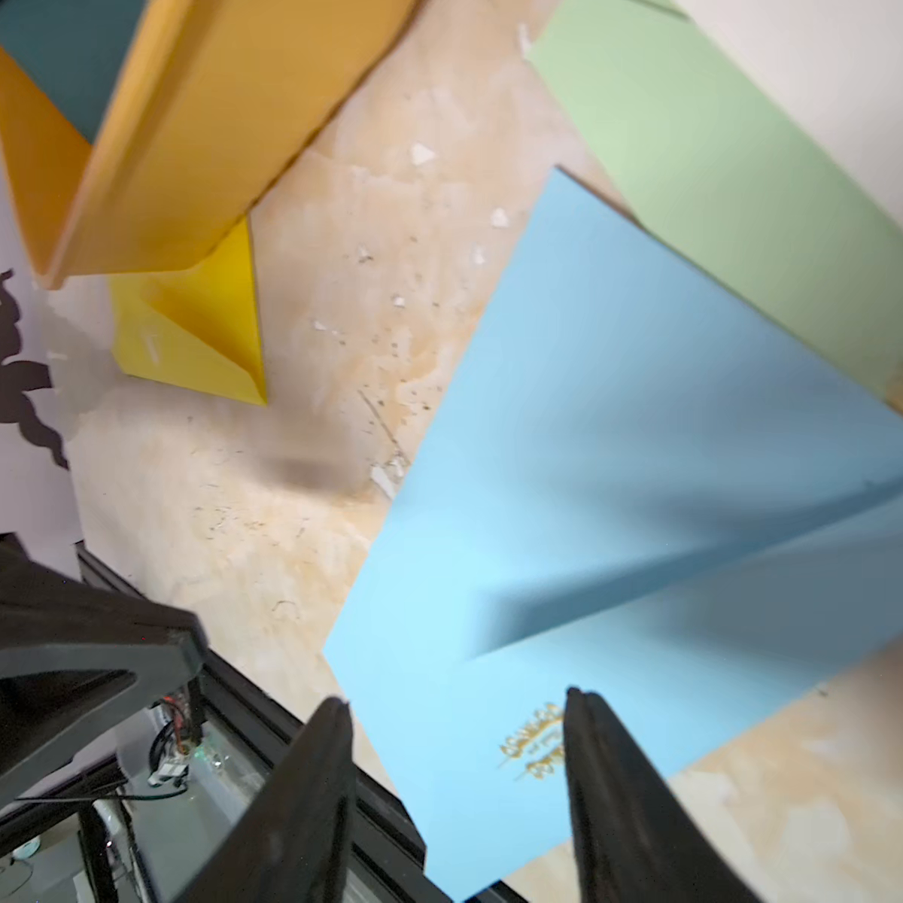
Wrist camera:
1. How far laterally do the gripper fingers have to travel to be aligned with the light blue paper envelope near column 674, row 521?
5.0 cm right.
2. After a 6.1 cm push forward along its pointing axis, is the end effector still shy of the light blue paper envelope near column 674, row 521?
No.
